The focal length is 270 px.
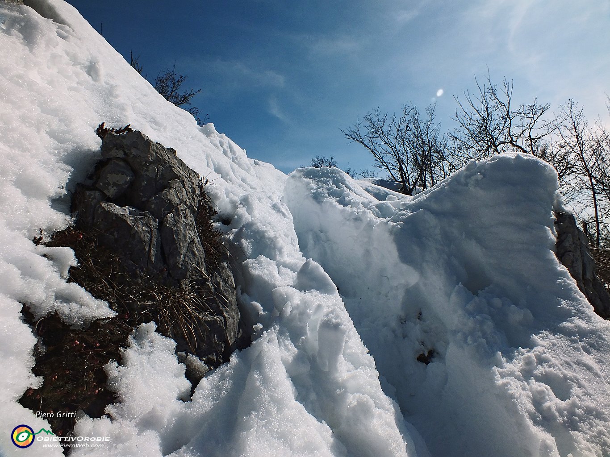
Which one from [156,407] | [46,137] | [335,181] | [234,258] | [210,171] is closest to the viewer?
[156,407]

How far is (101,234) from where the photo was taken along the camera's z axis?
8.15ft

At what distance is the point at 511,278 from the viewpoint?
3.53 metres

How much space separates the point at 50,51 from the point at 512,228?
258 inches

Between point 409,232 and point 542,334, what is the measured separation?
1.93 m

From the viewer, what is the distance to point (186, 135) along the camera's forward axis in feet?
16.6

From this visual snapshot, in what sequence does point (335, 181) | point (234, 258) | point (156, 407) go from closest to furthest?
point (156, 407)
point (234, 258)
point (335, 181)

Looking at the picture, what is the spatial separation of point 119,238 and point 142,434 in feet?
5.32

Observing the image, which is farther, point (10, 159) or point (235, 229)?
point (235, 229)

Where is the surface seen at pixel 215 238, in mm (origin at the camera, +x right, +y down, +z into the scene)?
(-1180, 133, 3570)

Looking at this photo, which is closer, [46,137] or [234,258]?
[46,137]

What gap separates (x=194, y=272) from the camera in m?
3.00

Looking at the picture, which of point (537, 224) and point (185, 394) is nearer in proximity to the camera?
point (185, 394)

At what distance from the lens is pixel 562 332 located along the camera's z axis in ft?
10.0

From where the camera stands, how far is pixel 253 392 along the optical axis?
234 centimetres

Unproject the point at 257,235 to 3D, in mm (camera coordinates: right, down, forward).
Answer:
(-685, 106, 3883)

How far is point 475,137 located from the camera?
52.6 feet

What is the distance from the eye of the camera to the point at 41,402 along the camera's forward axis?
1697 mm

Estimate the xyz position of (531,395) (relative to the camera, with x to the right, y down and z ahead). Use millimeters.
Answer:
(2241, 1653, 2666)

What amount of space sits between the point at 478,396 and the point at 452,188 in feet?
9.49

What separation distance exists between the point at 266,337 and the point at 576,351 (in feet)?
10.9

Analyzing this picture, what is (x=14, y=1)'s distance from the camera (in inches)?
136

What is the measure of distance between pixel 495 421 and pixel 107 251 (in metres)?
4.12
